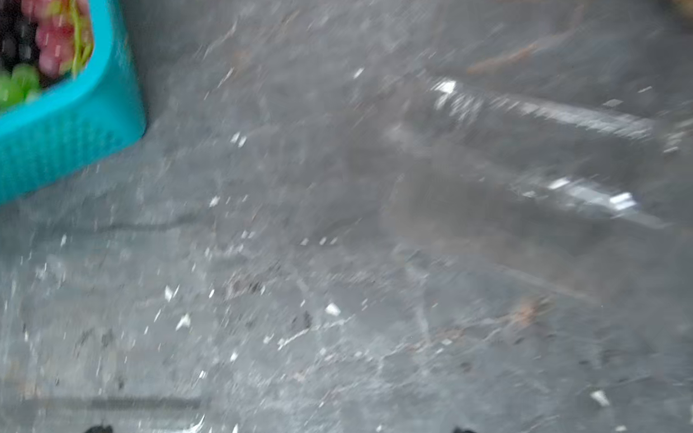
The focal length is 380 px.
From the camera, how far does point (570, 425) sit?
24.3 cm

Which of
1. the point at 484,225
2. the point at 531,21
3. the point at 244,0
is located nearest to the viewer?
the point at 484,225

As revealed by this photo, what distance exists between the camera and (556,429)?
243mm

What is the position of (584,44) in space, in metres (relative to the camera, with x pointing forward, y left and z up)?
(0.314, -0.169, 0.117)

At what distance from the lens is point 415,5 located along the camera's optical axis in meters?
0.33

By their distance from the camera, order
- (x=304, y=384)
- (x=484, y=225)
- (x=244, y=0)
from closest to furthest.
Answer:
(x=304, y=384) → (x=484, y=225) → (x=244, y=0)

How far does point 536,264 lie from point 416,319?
0.280 ft

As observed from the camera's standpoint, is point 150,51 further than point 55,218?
Yes

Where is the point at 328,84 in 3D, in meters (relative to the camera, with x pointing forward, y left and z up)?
(0.315, 0.018, 0.101)

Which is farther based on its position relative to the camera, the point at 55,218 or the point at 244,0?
the point at 244,0

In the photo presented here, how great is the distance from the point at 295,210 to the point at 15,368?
253 millimetres

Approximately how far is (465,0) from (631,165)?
16.8 centimetres

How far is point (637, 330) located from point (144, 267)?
13.23 inches

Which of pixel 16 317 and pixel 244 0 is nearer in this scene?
pixel 16 317

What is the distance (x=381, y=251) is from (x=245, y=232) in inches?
4.06

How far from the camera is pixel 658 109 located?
297 millimetres

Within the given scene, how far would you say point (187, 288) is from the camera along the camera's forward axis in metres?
0.27

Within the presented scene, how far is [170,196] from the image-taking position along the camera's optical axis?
11.51 inches

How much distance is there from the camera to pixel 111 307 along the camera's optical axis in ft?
0.88

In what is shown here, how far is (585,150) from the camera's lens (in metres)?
0.29

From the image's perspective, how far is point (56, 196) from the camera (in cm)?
29.6

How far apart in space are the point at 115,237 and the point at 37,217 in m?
0.08

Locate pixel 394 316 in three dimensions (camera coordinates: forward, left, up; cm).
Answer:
(26.2, -3.0, -6.4)
